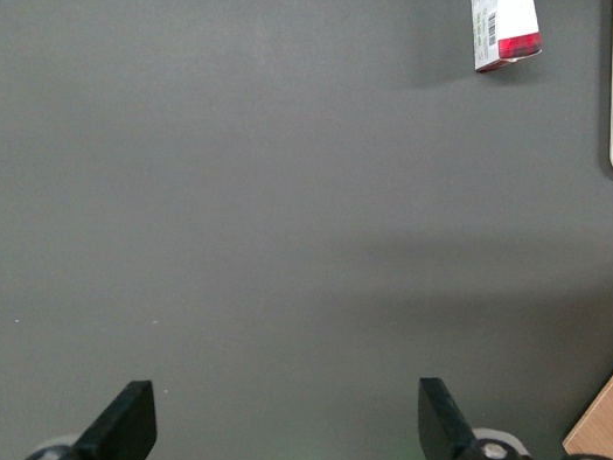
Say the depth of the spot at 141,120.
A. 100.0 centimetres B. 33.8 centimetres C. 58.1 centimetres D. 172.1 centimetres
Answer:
C
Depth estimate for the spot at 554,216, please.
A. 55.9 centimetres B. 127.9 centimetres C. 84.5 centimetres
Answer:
A
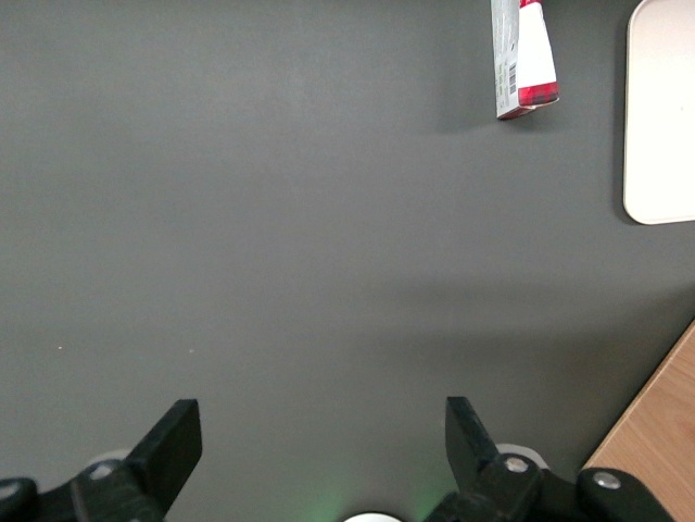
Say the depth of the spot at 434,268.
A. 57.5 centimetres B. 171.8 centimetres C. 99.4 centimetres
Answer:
A
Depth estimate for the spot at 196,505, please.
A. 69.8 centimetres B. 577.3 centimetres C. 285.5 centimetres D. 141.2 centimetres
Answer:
A
